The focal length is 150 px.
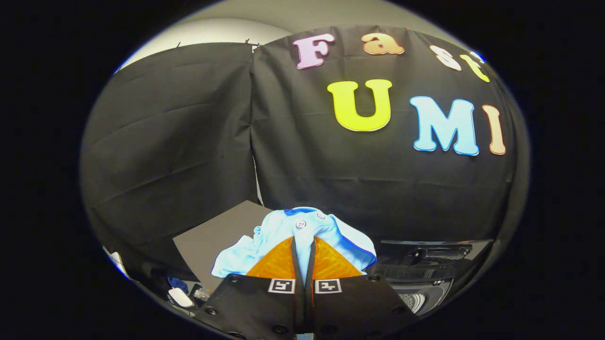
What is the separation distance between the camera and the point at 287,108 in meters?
0.768

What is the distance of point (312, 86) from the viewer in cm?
70.0

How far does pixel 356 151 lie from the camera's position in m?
0.742

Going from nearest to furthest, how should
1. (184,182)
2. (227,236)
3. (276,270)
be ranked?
(276,270)
(227,236)
(184,182)

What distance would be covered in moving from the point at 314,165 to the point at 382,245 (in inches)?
25.38

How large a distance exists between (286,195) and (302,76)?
32.41 inches

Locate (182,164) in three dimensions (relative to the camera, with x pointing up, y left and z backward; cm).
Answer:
(7.3, 62.9, -59.8)

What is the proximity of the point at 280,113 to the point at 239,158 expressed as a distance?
14.61 inches

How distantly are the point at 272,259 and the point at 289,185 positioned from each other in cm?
83.8

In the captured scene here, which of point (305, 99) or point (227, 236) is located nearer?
point (227, 236)

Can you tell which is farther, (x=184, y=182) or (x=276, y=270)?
(x=184, y=182)

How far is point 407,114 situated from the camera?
0.548 metres

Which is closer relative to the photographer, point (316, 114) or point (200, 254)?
point (200, 254)

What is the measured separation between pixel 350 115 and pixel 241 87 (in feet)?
2.221

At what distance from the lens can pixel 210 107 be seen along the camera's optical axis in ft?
2.102

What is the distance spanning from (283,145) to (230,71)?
0.673 meters

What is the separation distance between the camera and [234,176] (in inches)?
32.13

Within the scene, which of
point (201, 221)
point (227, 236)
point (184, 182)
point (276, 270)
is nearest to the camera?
point (276, 270)

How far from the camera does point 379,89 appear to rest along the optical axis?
22.43 inches

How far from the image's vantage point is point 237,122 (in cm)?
77.2

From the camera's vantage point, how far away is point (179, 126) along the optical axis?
543 mm

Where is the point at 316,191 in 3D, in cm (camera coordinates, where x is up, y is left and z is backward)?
(-10.0, -6.1, -90.8)

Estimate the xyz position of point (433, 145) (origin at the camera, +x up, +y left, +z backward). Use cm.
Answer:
(16.7, -58.6, -51.9)
